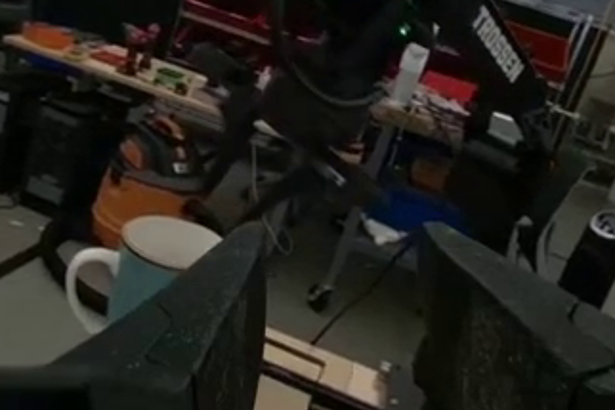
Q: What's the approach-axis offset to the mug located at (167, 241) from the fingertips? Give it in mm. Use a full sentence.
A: To be level with the mug located at (167, 241), the gripper must still advance 362 mm.
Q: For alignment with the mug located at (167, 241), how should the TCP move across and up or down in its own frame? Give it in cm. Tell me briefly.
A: Go 11.9 cm to the left and 19.4 cm down.
